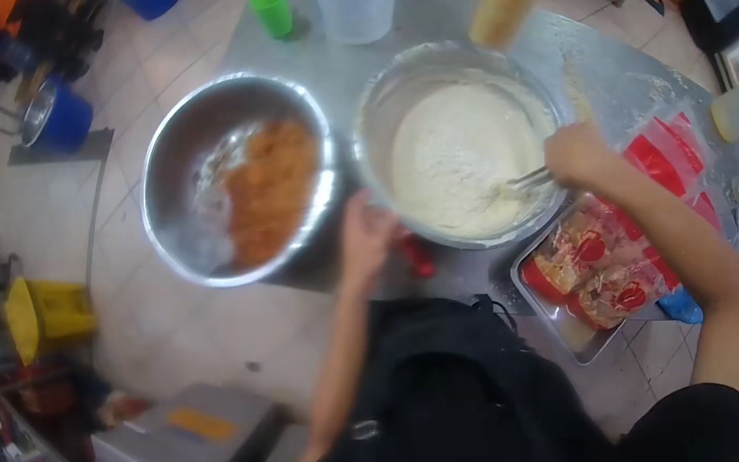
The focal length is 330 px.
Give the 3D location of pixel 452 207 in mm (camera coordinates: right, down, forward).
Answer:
(151, -44, 597)

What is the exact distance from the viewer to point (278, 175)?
2.012 ft

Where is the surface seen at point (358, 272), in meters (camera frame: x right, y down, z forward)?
(-0.015, 0.057, 0.455)

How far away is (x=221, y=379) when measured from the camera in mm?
1452

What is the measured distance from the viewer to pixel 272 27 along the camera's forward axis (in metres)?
0.626

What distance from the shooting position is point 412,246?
580mm

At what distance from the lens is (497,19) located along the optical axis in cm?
54.7

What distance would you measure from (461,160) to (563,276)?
0.289 m

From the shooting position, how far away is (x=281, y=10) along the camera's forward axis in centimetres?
58.5

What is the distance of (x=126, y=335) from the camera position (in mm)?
1637

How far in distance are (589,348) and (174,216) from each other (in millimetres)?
923

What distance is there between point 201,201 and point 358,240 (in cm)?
37.0

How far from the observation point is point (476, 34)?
609mm

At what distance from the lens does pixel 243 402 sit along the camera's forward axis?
108.7 centimetres

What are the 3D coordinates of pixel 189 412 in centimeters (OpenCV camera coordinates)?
(-64.6, 62.3, 91.1)

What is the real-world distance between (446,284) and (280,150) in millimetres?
413
